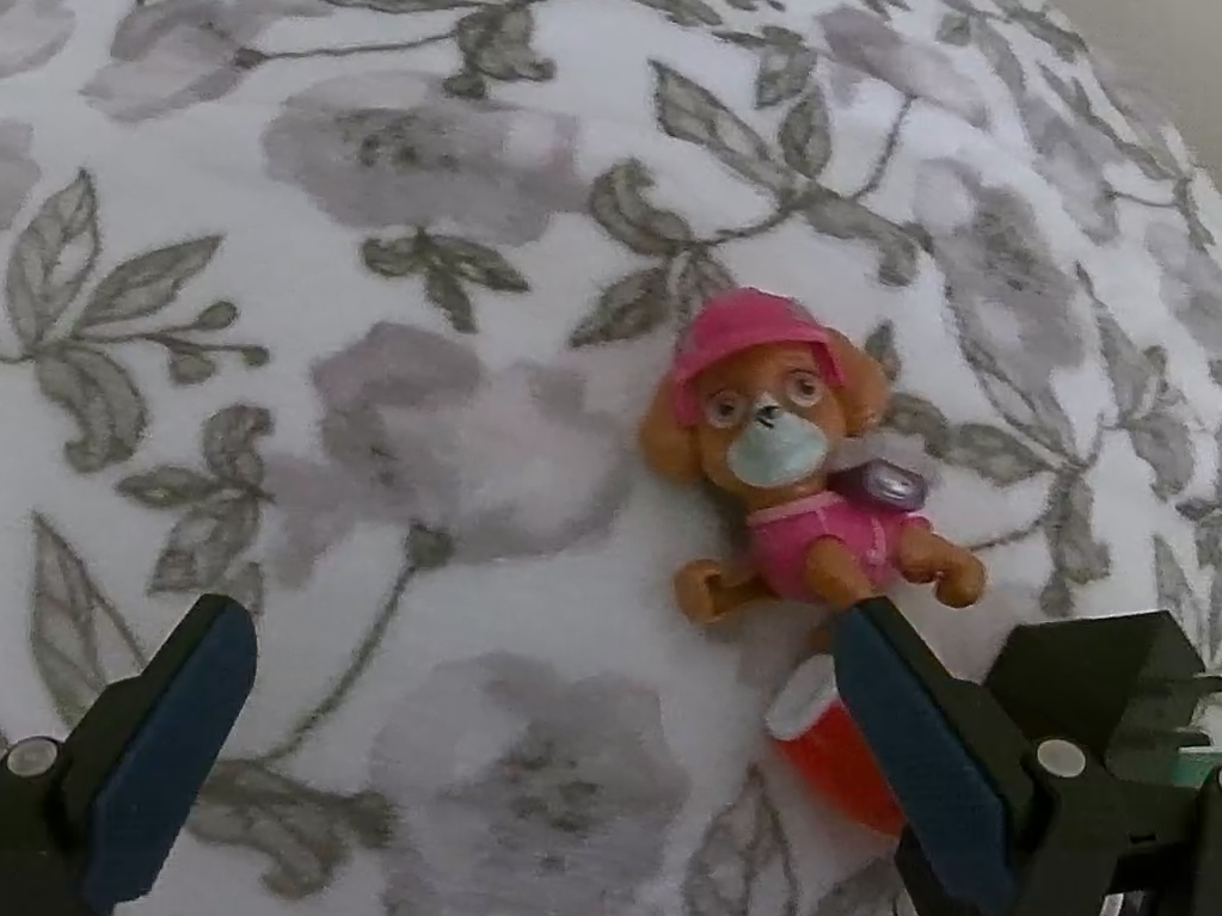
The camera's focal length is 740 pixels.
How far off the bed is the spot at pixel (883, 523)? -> 2.1 centimeters
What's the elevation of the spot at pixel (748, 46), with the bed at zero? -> 0.0 centimeters
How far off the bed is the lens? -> 14.2 centimeters
